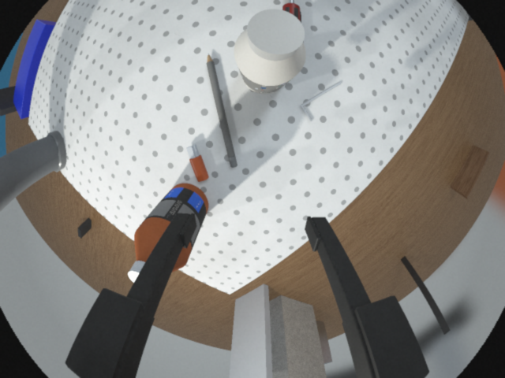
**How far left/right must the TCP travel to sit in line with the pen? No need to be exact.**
4 cm to the left, roughly.

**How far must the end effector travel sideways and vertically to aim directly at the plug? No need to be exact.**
7 cm to the left and 1 cm up in the gripper frame.

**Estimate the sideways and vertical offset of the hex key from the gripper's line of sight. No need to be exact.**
Move 7 cm to the right and 9 cm up.

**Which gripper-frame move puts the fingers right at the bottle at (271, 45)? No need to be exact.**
It's 1 cm to the right, 10 cm up and 0 cm forward.

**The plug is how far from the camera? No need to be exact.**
The camera is 20 cm from the plug.

